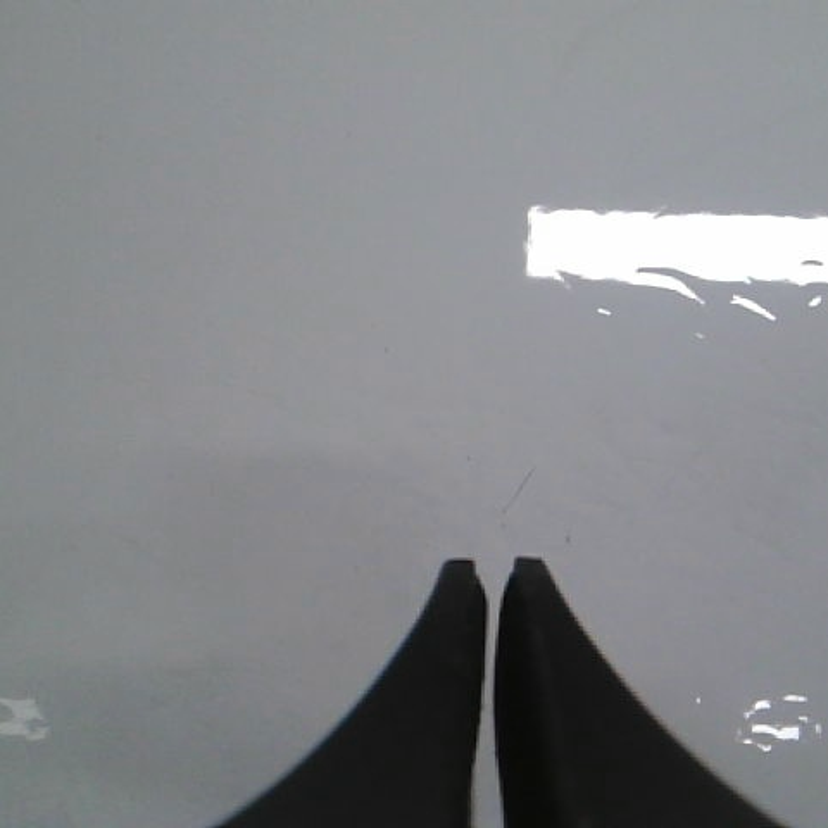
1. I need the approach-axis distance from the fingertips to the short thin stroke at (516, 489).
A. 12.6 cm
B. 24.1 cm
A
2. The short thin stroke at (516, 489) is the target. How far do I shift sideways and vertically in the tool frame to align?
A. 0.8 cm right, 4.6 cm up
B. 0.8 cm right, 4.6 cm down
B
